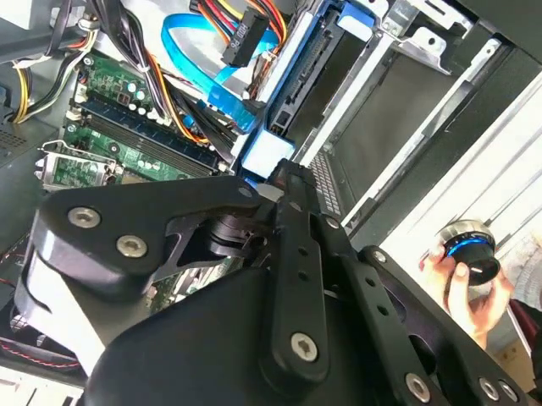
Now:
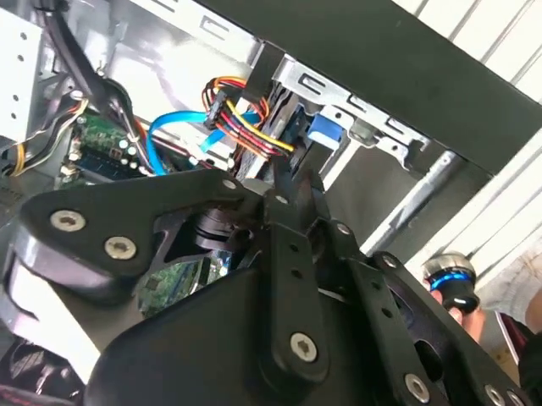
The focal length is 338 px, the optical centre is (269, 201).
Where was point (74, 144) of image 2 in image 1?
[80, 88]
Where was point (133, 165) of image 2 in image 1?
[141, 111]
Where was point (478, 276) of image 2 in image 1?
[497, 244]
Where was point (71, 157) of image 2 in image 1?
[77, 99]
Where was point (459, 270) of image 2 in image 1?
[478, 235]
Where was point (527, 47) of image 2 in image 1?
out of view
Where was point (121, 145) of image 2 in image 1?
[129, 89]
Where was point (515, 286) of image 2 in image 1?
[528, 269]
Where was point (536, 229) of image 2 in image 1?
out of view
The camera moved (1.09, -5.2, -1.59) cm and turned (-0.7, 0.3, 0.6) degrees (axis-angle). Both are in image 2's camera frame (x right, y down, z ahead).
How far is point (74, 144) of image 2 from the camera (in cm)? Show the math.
Same point in image 1: (80, 88)
Lens distortion: small
Corrected for the turn = (80, 88) rotated by (0.7, -0.3, -0.6) degrees = (76, 85)
Parallax in y = 85 − 144 = -59 px
Pixels from centre = 85 − 201 = -116 px
Depth = (focal length × move down − pixels from centre × move ahead) ÷ parallax = (338 × (-5.2) − (-116) × (-1.59)) ÷ (-59) = (-1757.6 − 184.44) ÷ (-59) = -1942.04 ÷ (-59) = 32.9 cm
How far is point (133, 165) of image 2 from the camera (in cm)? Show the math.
Same point in image 1: (141, 111)
Lens distortion: small
Corrected for the turn = (141, 111) rotated by (0.7, -0.3, -0.6) degrees = (138, 108)
Parallax in y = 108 − 165 = -57 px
Pixels from centre = 108 − 201 = -93 px
Depth = (focal length × move down − pixels from centre × move ahead) ÷ parallax = (338 × (-5.2) − (-93) × (-1.59)) ÷ (-57) = (-1757.6 − 147.87) ÷ (-57) = -1905.47 ÷ (-57) = 33.4 cm
